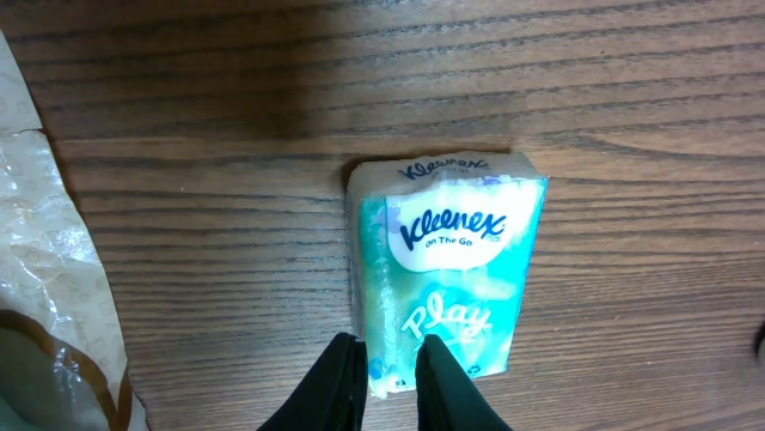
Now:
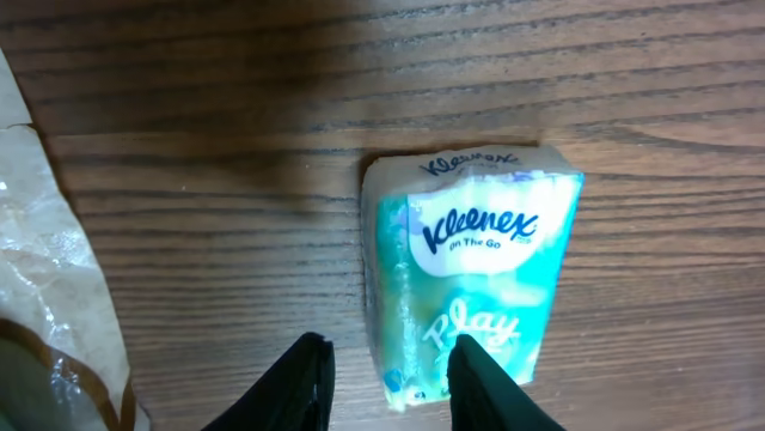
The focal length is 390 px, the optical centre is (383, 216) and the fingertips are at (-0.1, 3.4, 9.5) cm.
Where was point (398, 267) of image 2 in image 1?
[378, 262]
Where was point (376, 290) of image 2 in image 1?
[359, 284]
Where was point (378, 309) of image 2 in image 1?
[361, 302]
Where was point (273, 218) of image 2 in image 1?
[265, 217]
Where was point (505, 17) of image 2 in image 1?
[476, 36]
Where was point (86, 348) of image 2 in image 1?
[87, 339]
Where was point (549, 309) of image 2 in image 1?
[519, 302]
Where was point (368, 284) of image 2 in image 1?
[353, 280]
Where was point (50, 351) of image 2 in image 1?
[53, 341]
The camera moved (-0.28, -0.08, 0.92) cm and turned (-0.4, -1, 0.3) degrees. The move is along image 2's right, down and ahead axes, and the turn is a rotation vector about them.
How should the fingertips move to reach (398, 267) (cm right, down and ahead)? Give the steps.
In image 1: (378, 262)
Lens distortion: small
Corrected for the turn = (378, 262) rotated by (0.4, 1, -0.3) degrees = (385, 259)
Disparity in x = 385 - 398 = -13 px
Pixels from centre = 385 - 383 = 2 px
Depth = (focal length · move right - pixels from centre · move ahead) / disparity = (390 · (-0.28) - 2 · 0.92) / (-13) = (-109.2 - 1.84) / (-13) = -111.04 / (-13) = 8.5 cm
Right of the camera = (x - centre x) · depth / focal length = (398 - 383) · 8.5 / 390 = 0.3 cm
Down from the camera = (y - centre y) · depth / focal length = (267 - 216) · 8.5 / 390 = 1.1 cm
Offset = (right, down, depth) - fingertips = (0.3, 1.1, 8.5) - (-0.1, 3.4, 9.5) = (0.4, -2.3, -1.0) cm
Would closing now pinch that exact spot? no
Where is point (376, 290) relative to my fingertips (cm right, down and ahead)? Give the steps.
In image 1: (359, 284)
Lens distortion: small
Corrected for the turn = (359, 284) rotated by (0.4, 1, -0.3) degrees = (366, 281)
Disparity in x = 366 - 376 = -10 px
Pixels from centre = 366 - 383 = -17 px
Depth = (focal length · move right - pixels from centre · move ahead) / disparity = (390 · (-0.28) - (-17) · 0.92) / (-10) = (-109.2 - (-15.64)) / (-10) = -93.56 / (-10) = 9.4 cm
Right of the camera = (x - centre x) · depth / focal length = (376 - 383) · 9.4 / 390 = -0.2 cm
Down from the camera = (y - centre y) · depth / focal length = (290 - 216) · 9.4 / 390 = 1.8 cm
Offset = (right, down, depth) - fingertips = (-0.2, 1.8, 9.4) - (-0.1, 3.4, 9.5) = (-0.1, -1.6, -0.1) cm
Would closing now pinch that exact spot? maybe
